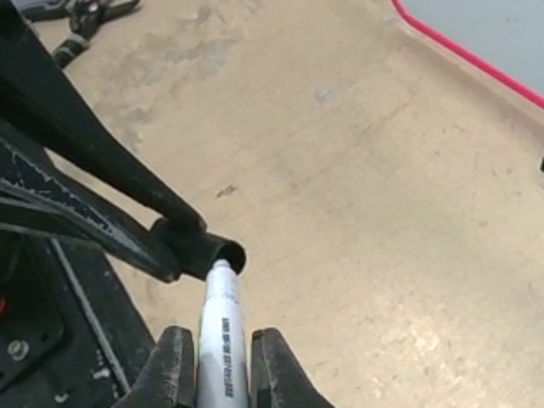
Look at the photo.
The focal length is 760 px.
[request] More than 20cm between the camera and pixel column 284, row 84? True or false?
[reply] true
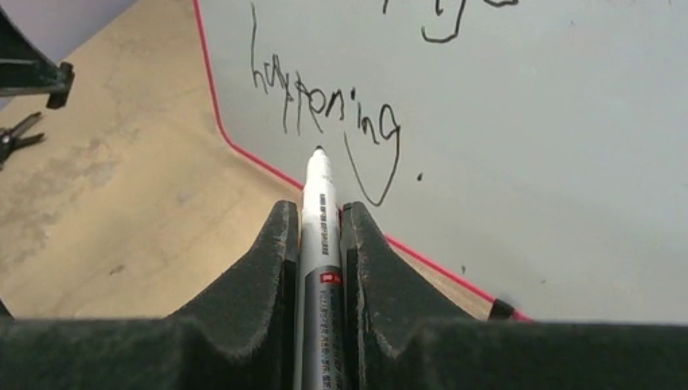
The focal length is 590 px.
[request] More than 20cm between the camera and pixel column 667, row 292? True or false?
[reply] true
